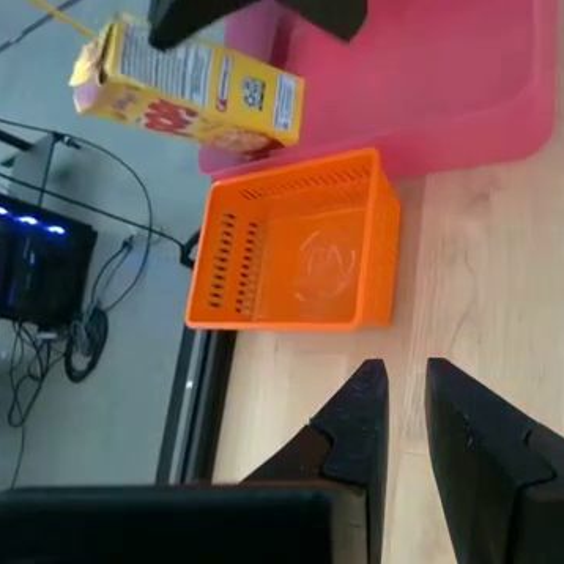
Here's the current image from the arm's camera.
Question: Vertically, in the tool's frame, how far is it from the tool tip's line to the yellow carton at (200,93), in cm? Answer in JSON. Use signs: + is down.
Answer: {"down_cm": -6.0}

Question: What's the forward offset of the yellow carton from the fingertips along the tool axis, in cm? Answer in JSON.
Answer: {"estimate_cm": 22.9}

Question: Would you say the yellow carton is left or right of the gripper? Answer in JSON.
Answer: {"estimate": "left"}

